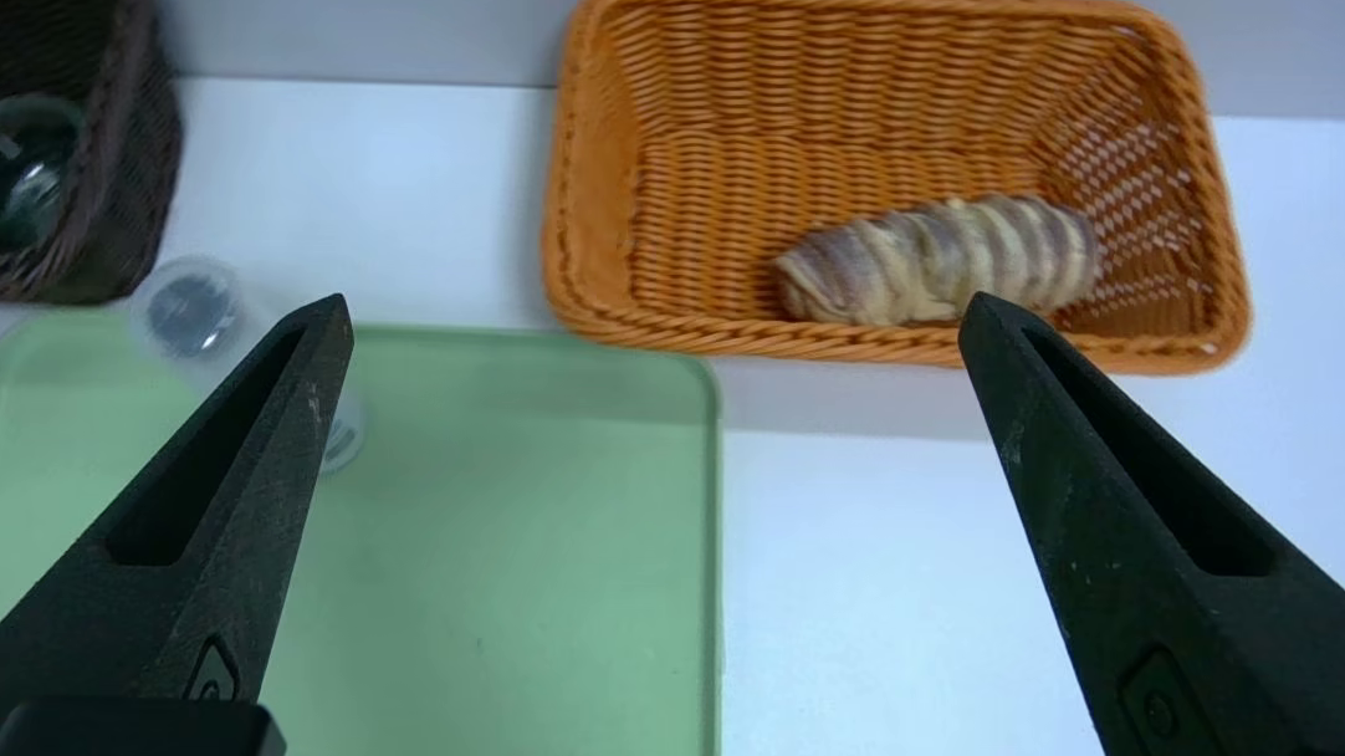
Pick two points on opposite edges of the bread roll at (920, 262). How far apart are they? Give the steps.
True size: about 15.2 cm
Opposite edges: (778, 272), (1099, 250)
Size in the image = sqrt((1099 - 778)^2 + (272 - 250)^2) = 322 px
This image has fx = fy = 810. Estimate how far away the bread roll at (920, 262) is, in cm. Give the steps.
Distance = focal length * true size / size in the image = 810 * 15.2 / 322 = 38.2 cm
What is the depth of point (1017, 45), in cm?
40.4
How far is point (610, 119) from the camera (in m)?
0.424
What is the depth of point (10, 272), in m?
0.345
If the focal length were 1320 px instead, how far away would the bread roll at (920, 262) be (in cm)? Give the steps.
Distance = focal length * true size / size in the image = 1320 * 15.2 / 322 = 62.3 cm
